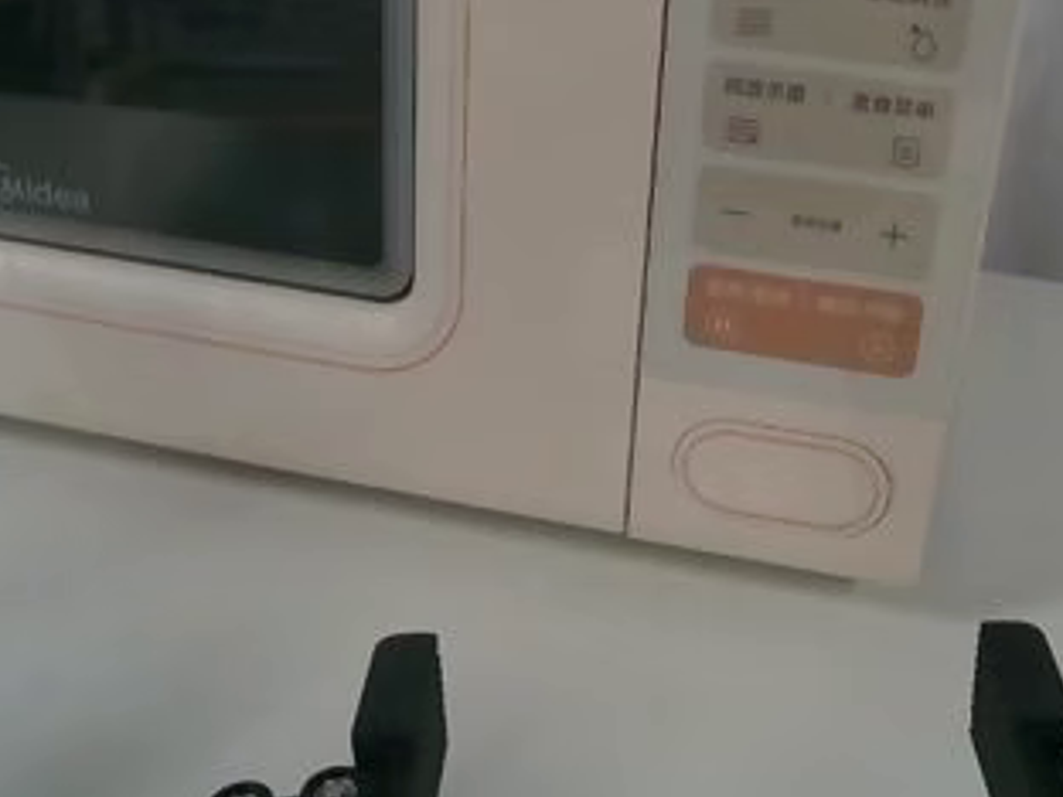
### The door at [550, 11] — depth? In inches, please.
It's 12.7 inches away.

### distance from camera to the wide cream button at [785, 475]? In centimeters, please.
35.6 centimeters or so.

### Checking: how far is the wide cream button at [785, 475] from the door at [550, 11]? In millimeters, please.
That's roughly 136 millimeters.

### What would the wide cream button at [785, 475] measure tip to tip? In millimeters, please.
Around 58 millimeters long.

